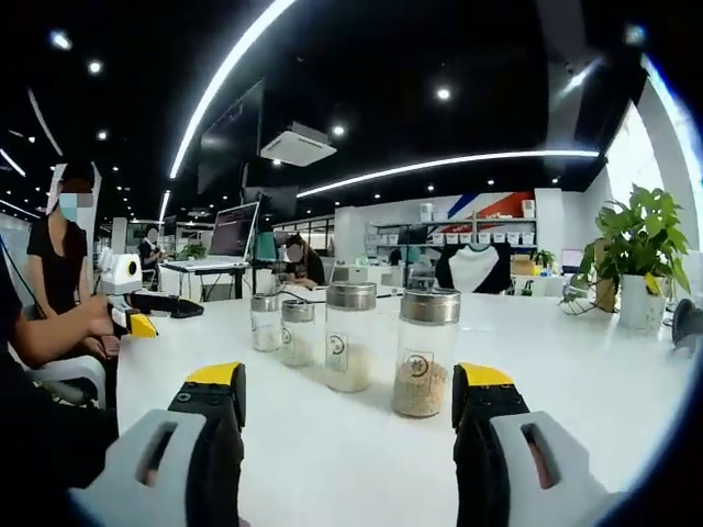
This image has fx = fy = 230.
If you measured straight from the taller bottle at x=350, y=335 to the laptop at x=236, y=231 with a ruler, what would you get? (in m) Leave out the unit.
0.80
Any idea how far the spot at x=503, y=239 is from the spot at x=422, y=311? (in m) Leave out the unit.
4.82
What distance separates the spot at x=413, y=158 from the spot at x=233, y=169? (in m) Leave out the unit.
4.05
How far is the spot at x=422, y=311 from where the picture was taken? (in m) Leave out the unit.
0.17
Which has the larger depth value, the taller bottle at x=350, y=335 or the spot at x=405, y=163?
spot at x=405, y=163
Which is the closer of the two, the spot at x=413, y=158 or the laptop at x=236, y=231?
laptop at x=236, y=231
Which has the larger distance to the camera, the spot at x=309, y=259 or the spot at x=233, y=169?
spot at x=309, y=259
